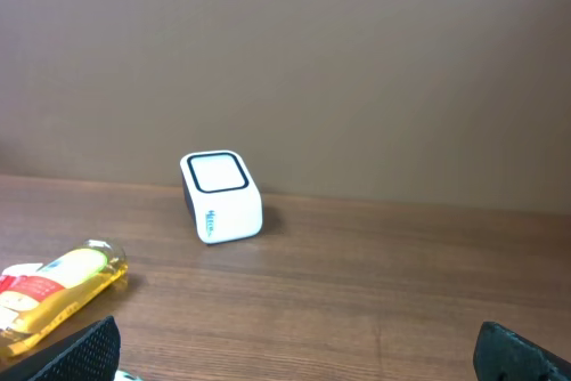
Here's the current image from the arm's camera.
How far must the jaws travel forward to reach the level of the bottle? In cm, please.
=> About 16.7 cm.
